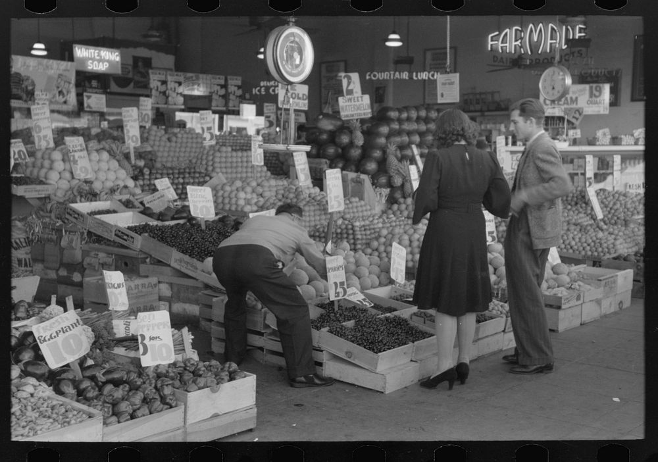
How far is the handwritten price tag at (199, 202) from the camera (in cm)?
660.5
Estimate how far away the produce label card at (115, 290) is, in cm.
446.9
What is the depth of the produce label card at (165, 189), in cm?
796.5
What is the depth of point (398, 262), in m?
5.62
